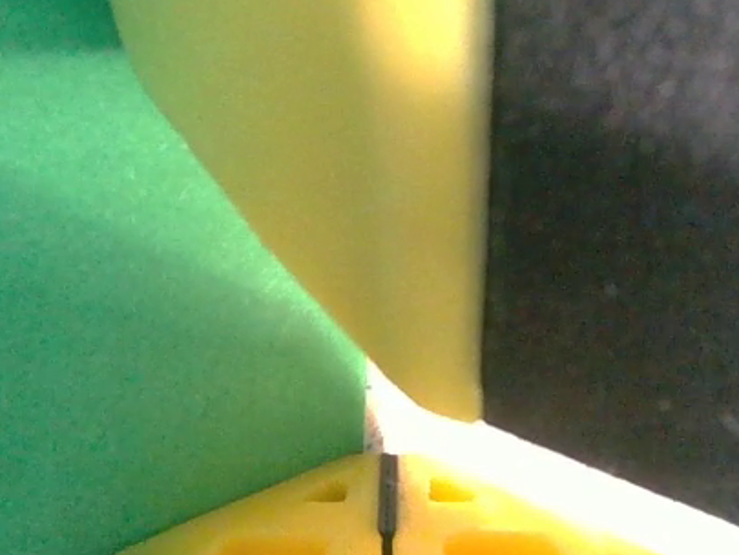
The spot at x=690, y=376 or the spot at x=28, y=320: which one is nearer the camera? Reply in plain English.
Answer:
The spot at x=690, y=376 is closest.
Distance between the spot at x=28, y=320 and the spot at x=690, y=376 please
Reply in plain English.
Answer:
The distance is about 5.3 cm.
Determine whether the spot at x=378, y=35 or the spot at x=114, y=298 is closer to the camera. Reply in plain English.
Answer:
The spot at x=378, y=35 sits closer.
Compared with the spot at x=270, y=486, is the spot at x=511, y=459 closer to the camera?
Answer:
Nope.
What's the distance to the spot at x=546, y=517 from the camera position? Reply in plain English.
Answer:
I'd estimate 7.3 cm.
